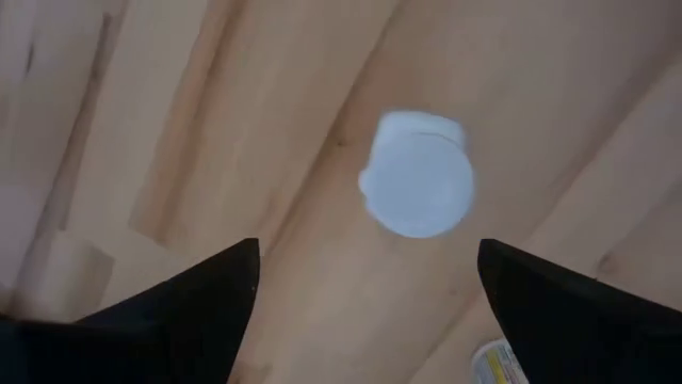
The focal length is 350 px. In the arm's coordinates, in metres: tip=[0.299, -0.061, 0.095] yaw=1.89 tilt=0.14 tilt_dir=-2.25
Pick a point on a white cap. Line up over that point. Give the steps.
White cap: pixel (418, 175)
Where the gripper would land: (374, 230)
Offset right in the picture ≈ 0.015 m
Offset up in the picture ≈ 0.022 m
Picture right, in the arm's axes = (cos(yaw), sin(yaw)) = (cos(1.89), sin(1.89)) = (-0.314, 0.949)
Picture up, in the arm's axes = (-sin(yaw), cos(yaw)) = (-0.949, -0.314)
Move = offset right × picture right + offset up × picture up = 0.015 × (-0.314, 0.949) + 0.022 × (-0.949, -0.314) = (-0.026, 0.007) m
Goal = tip + move = (0.299, -0.061) + (-0.026, 0.007) = (0.273, -0.054) m
Length of the move = √((-0.026)² + 0.007²) = 0.027 m
Lined up already (within 0.02 m)? 0.027 ≥ 0.02, so no
